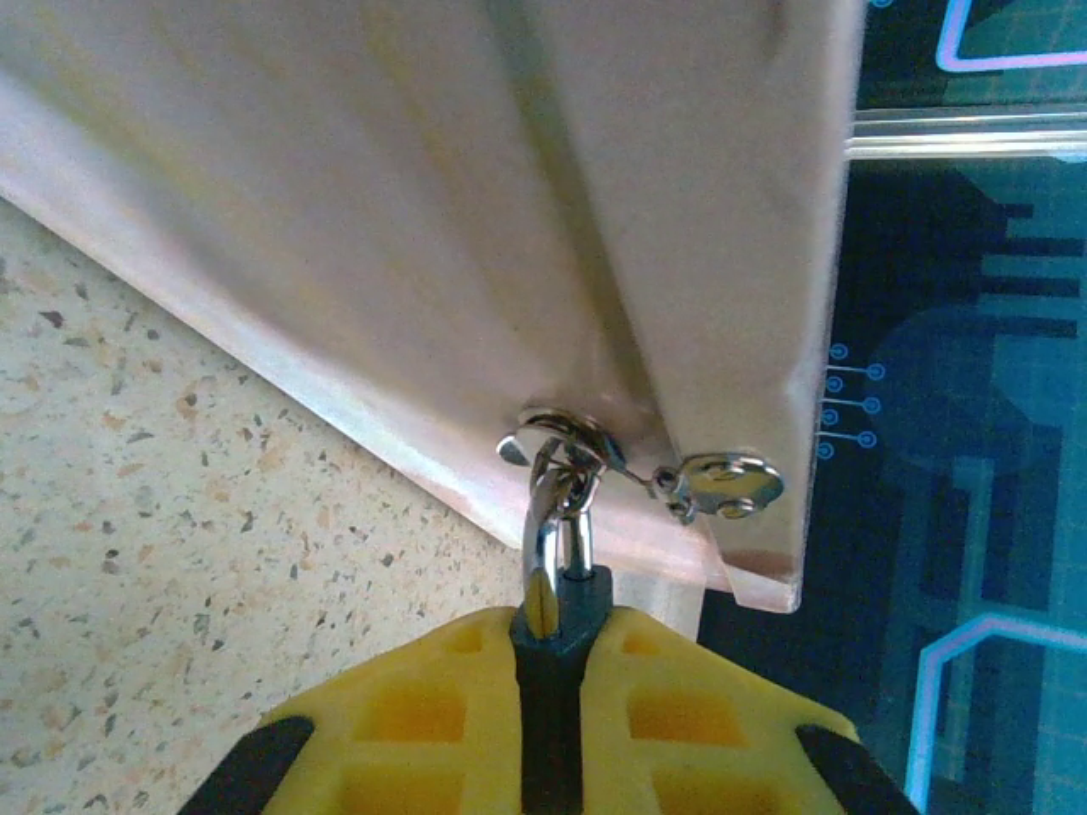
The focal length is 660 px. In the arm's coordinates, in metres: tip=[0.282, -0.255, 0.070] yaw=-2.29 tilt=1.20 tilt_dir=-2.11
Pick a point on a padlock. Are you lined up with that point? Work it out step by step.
Padlock: pixel (571, 545)
Spot straight below the gripper: (236, 563)
Offset right in the picture ~ 0.000 m
Offset up in the picture ~ 0.018 m
Picture right, in the arm's axes = (cos(yaw), sin(yaw)) = (cos(-2.29), sin(-2.29)) = (-0.659, -0.752)
Picture up, in the arm's axes = (-sin(yaw), cos(yaw)) = (0.752, -0.659)
Move = offset right * picture right + offset up * picture up = 0.000 * (-0.659, -0.752) + 0.018 * (0.752, -0.659) = (0.014, -0.012) m
Goal = tip + move = (0.282, -0.255) + (0.014, -0.012) = (0.296, -0.267) m
Distance to move = sqrt(0.014**2 + (-0.012)**2) = 0.018 m
Lined up (within 0.02 m)? 0.018 < 0.02, so yes
